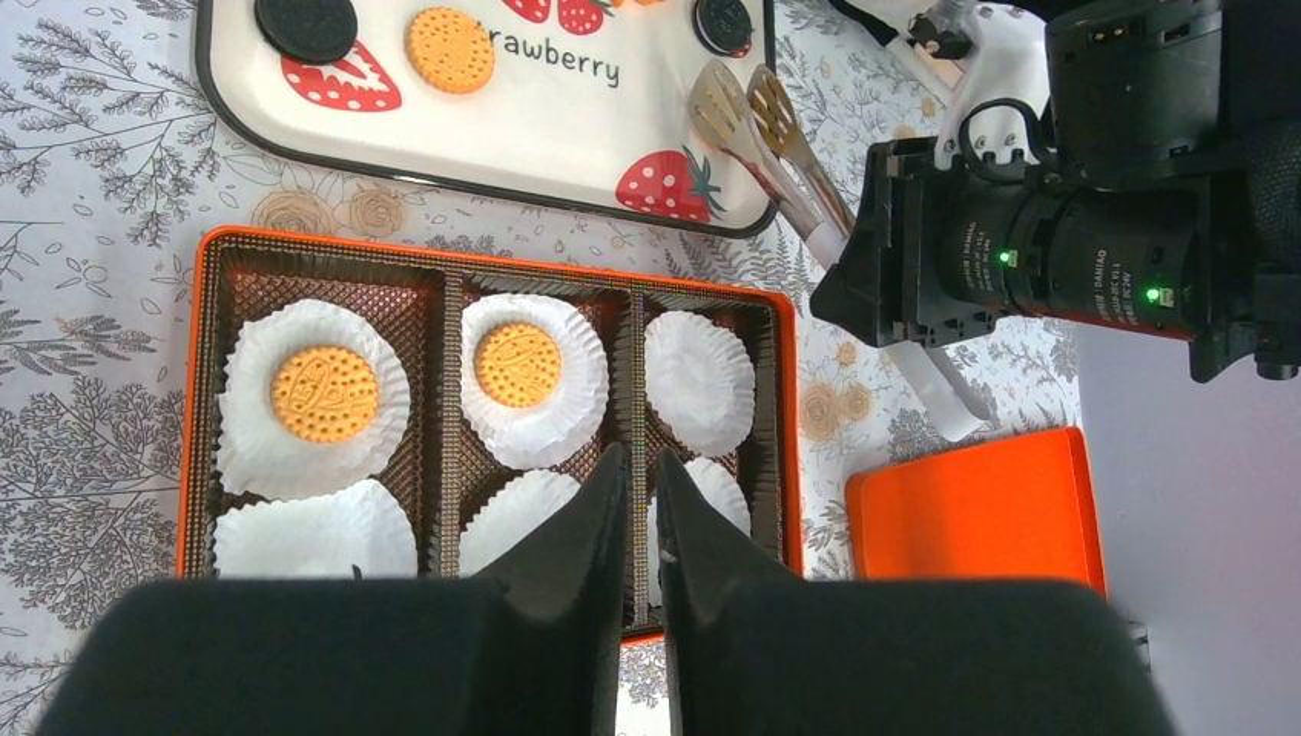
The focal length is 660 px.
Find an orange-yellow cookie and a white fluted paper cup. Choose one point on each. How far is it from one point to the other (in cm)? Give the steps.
Orange-yellow cookie: pixel (322, 387), depth: about 32.1 cm
White fluted paper cup: pixel (278, 466), depth: about 30.9 cm
Offset across the image: about 4.0 cm
Depth offset = 32.1 - 30.9 = 1.2 cm
Straight-line distance = sqrt(offset across the image^2 + depth offset^2) = sqrt(4.0^2 + 1.2^2) = 4.2 cm
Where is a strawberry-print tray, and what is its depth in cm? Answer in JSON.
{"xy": [571, 137], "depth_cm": 41.5}
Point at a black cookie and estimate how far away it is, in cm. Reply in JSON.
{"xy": [318, 34], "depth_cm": 33.9}
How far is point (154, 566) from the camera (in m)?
0.294
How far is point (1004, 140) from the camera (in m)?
0.293
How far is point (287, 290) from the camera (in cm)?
32.3
